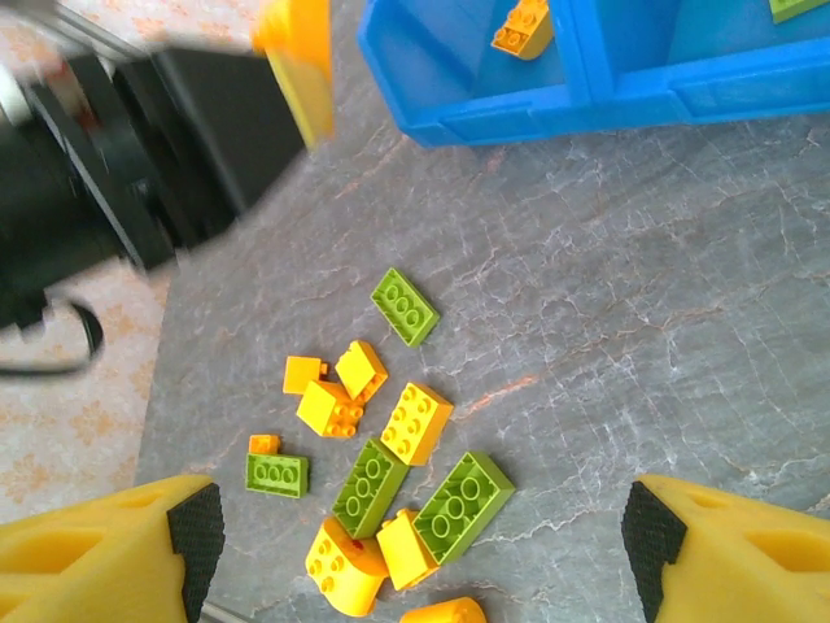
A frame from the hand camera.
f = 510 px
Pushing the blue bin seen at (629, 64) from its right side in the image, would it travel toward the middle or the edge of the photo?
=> the middle
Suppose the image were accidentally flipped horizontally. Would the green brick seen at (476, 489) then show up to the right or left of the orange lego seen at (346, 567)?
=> left
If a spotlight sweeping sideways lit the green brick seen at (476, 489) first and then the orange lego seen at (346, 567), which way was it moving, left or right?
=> left
